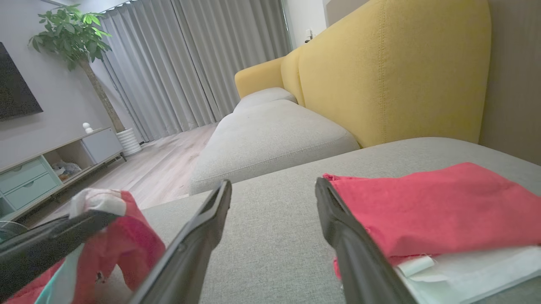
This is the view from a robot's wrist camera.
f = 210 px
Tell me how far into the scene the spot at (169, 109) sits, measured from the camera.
3.6 metres.

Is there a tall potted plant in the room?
Yes, near the curtains.

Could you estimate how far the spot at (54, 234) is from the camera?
0.1 metres.

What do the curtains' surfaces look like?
They hang in vertical folds.

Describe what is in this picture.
A gripper is held over a grey and yellow sofa with red and white fabric items on it, in a living room with a plant, a low cabinet and grey curtains.

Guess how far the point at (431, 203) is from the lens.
0.2 metres.

